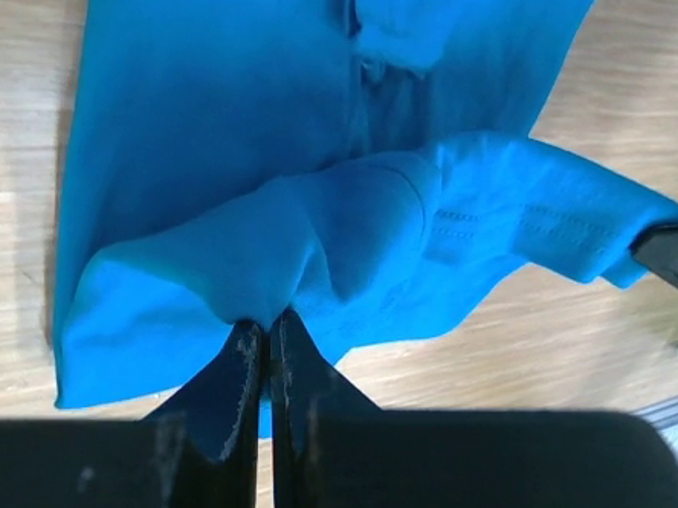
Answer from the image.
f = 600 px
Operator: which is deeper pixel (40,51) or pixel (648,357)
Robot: Pixel (648,357)
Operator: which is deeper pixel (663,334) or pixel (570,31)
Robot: Pixel (663,334)
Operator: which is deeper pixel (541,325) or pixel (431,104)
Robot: Pixel (541,325)
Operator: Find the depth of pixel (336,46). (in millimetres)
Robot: 204 millimeters
